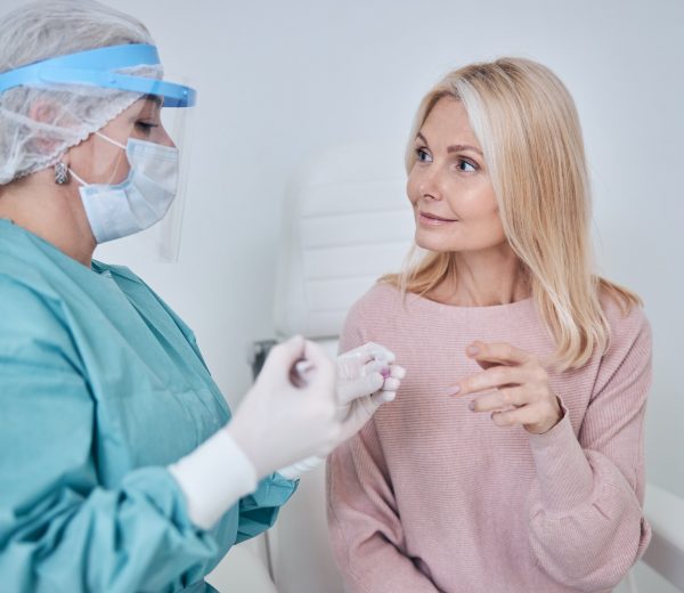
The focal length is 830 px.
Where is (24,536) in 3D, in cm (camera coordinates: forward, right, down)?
(77, -30, 22)

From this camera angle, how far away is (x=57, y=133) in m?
0.98

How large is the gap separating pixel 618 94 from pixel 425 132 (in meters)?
0.83

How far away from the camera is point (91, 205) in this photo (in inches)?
39.8

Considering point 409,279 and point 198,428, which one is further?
point 409,279

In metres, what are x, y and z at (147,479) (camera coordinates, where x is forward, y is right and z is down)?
(0.79, -0.18, 0.17)

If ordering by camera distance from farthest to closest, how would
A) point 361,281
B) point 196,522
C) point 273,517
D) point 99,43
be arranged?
point 361,281 → point 273,517 → point 99,43 → point 196,522

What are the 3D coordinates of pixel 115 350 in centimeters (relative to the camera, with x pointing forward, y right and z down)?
(94, -26, 6)

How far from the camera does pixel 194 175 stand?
74.7 inches

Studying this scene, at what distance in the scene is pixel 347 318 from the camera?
1462 mm

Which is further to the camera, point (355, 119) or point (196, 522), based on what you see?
point (355, 119)

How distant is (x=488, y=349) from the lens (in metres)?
1.10

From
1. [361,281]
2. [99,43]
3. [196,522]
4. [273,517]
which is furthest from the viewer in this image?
[361,281]

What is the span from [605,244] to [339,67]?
76 centimetres

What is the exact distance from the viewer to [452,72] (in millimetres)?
1369

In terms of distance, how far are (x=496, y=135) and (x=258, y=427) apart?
26.3 inches

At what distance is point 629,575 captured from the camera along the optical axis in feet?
4.99

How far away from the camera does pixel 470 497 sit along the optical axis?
130cm

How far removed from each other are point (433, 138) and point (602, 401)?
0.50 meters

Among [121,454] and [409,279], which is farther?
[409,279]

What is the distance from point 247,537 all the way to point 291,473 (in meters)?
0.17

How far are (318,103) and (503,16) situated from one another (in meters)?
0.48

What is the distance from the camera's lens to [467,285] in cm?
141
